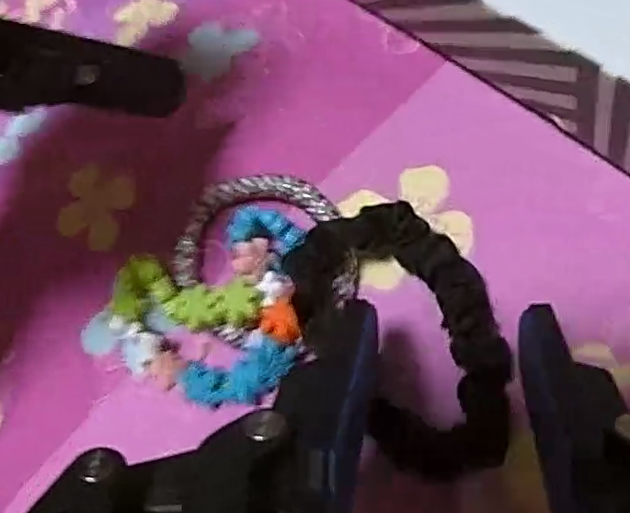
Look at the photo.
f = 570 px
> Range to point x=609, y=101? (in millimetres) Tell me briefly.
122 mm, roughly.
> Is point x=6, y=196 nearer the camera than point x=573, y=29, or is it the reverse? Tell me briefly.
Point x=573, y=29, by the look of it.
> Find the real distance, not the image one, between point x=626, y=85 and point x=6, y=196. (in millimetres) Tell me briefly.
Best guess: 244 mm.
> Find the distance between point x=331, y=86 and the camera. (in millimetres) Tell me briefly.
194 mm, roughly.
